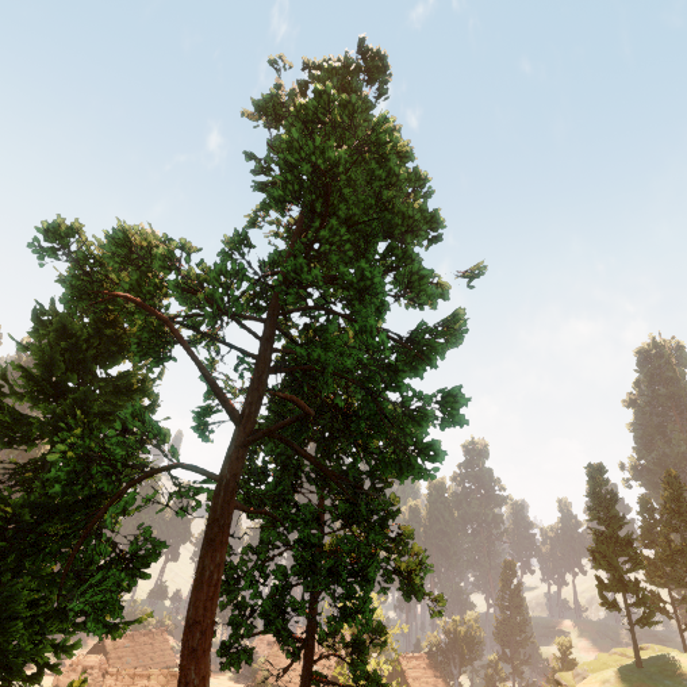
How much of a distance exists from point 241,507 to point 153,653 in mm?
78895

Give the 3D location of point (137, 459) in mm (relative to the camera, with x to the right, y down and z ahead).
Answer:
(-9764, 5398, 21224)

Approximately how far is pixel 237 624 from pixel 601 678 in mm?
34343

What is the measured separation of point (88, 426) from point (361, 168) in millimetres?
15954

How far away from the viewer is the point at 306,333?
22.2 metres

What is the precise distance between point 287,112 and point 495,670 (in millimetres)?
90326

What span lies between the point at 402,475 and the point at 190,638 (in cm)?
735

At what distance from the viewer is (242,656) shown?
18.6 m

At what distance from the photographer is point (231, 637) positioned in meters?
18.4

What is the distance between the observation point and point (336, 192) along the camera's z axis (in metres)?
15.6

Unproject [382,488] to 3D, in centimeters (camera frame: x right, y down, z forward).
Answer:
(190, 694, 2122)

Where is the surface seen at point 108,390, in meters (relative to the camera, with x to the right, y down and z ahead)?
(-11.57, 2.21, 21.98)

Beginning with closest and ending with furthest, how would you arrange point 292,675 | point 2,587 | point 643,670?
1. point 2,587
2. point 643,670
3. point 292,675

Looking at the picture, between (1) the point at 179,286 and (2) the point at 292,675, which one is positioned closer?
(1) the point at 179,286

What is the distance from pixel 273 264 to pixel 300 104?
25.4 ft

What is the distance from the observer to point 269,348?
16.8 meters

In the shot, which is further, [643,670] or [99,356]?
[643,670]

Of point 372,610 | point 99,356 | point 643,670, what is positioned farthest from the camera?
point 643,670

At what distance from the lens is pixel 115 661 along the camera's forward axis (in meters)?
68.4

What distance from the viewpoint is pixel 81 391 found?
688 inches

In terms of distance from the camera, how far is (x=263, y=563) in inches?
837

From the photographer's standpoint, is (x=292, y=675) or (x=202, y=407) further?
(x=292, y=675)

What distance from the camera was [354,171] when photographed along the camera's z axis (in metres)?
19.2
